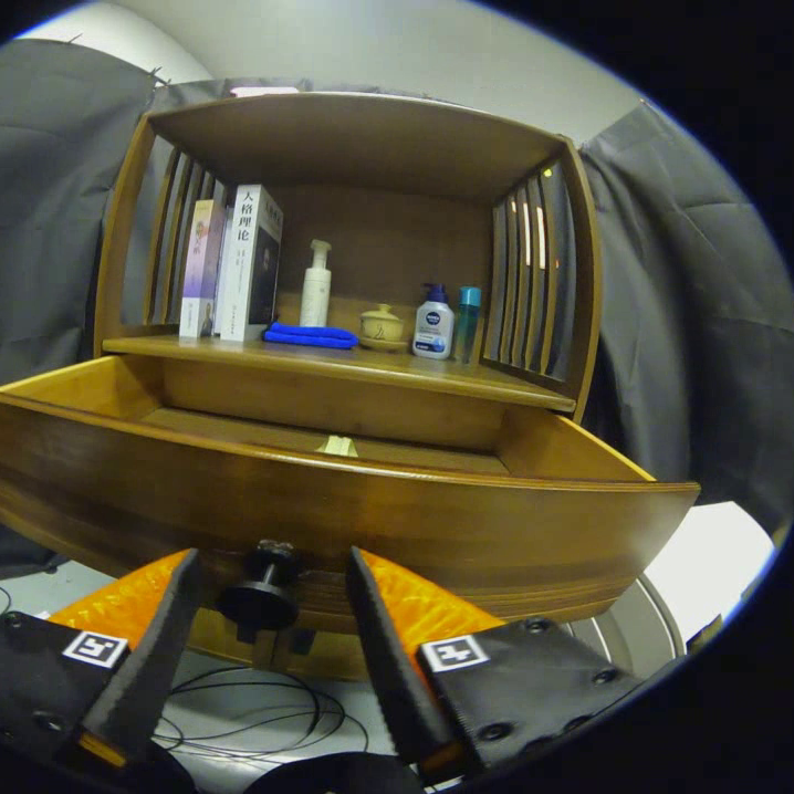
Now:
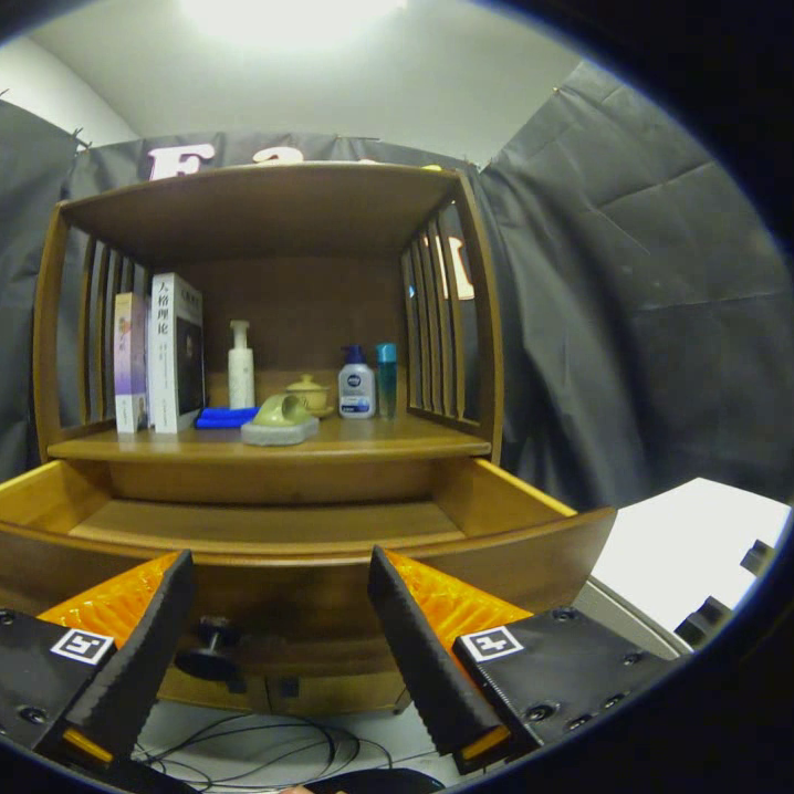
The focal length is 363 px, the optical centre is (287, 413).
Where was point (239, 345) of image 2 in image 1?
[318, 265]
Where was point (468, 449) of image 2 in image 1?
[550, 401]
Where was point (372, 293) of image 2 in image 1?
[460, 238]
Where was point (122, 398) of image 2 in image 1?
[189, 301]
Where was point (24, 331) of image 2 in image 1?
[92, 242]
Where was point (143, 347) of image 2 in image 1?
[218, 254]
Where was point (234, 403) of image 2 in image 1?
[306, 321]
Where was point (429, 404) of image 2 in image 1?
[507, 357]
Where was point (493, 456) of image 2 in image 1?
[576, 415]
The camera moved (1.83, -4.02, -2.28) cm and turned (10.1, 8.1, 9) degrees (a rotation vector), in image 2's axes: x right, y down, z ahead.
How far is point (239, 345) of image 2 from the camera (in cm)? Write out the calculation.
In image 1: (318, 265)
Lens distortion: too large to triangulate
Depth ≈ 60.6 cm
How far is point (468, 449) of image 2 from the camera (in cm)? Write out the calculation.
In image 1: (550, 401)
Lens distortion: too large to triangulate
Depth ≈ 35.7 cm
